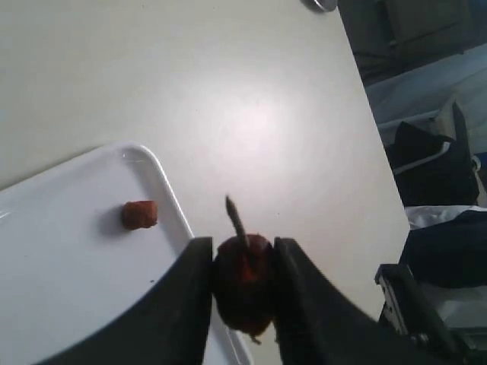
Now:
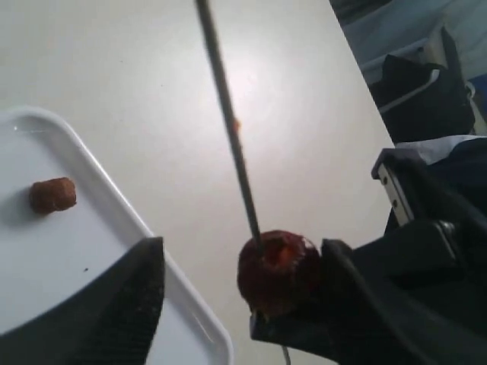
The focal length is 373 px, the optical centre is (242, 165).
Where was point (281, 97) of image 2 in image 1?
[313, 152]
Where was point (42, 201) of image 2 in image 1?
[133, 218]
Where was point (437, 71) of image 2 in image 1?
[447, 144]
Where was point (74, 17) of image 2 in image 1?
[168, 70]
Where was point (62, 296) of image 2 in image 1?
[134, 302]
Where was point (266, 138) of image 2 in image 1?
[298, 187]
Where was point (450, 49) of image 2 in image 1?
[459, 123]
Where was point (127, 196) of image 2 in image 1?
[188, 223]
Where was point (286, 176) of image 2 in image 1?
[311, 224]
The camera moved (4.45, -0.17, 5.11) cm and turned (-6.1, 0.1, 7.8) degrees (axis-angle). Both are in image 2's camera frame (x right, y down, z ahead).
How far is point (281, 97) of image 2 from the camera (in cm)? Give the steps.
Match in image 1: (313, 152)
Lens distortion: small
Without the rotation = (313, 152) rotated by (6.1, -0.1, -7.8) degrees = (308, 102)
Disparity in x = 308 - 281 = 27 px
Pixels from centre = 308 - 242 = 66 px
Depth = (focal length * move right - pixels from centre * move ahead) / disparity = (373 * 4.45 - 66 * 5.11) / 27 = (1659.85 - 337.26) / 27 = 1322.59 / 27 = 49.0 cm
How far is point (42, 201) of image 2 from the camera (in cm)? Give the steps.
Match in image 1: (133, 218)
Lens distortion: small
Without the rotation = (133, 218) rotated by (6.1, -0.1, -7.8) degrees = (139, 192)
Disparity in x = 139 - 42 = 97 px
Pixels from centre = 139 - 242 = -103 px
Depth = (focal length * move right - pixels from centre * move ahead) / disparity = (373 * 4.45 - (-103) * 5.11) / 97 = (1659.85 - (-526.33)) / 97 = 2186.18 / 97 = 22.5 cm
